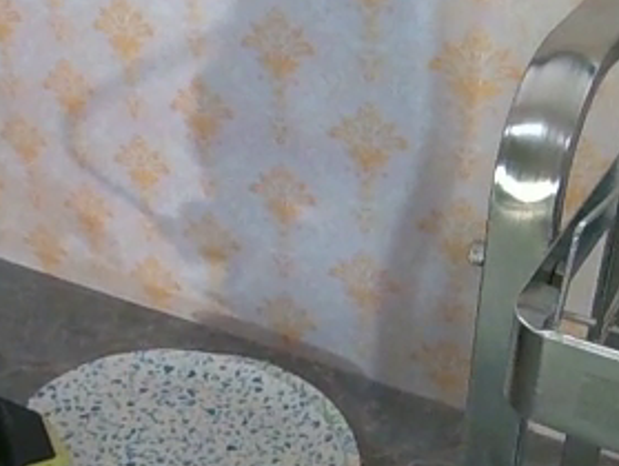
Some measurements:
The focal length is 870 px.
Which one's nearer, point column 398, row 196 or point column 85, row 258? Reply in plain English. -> Point column 398, row 196 and point column 85, row 258 differ in depth, and the closer of them is point column 398, row 196.
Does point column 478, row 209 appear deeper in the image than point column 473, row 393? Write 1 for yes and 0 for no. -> 1
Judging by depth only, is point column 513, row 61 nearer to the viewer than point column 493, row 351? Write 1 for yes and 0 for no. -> 0
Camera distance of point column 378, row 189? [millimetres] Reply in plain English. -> The camera sees point column 378, row 189 at a depth of 661 millimeters.
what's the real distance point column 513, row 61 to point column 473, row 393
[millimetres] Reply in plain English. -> The distance from point column 513, row 61 to point column 473, row 393 is 315 millimeters.
